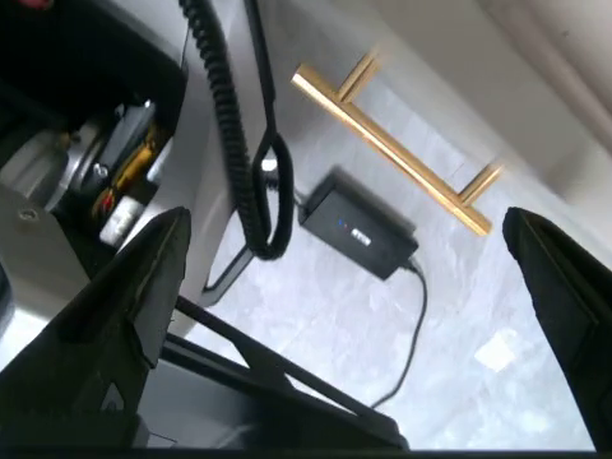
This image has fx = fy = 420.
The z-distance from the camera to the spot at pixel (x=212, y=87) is 37.5 centimetres.
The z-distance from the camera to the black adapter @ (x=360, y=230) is 78.3 centimetres.
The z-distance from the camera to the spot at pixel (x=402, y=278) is 86.1 centimetres.
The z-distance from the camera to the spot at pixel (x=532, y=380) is 105.9 centimetres.
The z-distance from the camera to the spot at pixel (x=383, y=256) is 81.9 centimetres.
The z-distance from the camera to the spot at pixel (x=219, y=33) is 35.4 centimetres.
